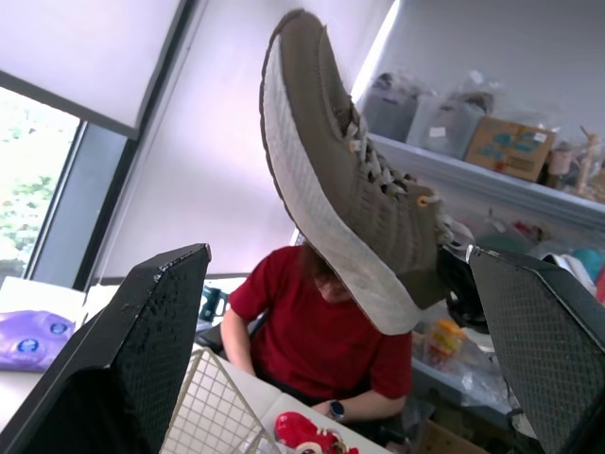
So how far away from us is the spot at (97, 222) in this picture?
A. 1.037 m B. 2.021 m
A
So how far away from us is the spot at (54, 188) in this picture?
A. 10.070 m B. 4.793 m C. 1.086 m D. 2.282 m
C
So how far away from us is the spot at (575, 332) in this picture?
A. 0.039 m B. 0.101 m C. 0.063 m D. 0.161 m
C
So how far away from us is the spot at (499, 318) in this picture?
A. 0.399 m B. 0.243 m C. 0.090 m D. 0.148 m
C
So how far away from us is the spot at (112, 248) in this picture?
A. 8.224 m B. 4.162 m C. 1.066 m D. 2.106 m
C
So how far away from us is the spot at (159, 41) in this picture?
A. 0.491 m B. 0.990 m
B
